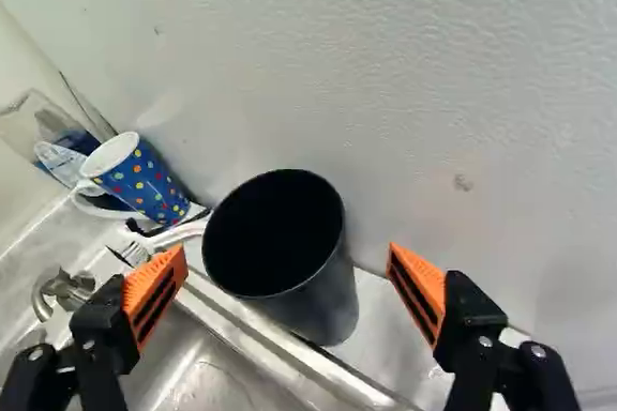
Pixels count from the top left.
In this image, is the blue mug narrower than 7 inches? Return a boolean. true
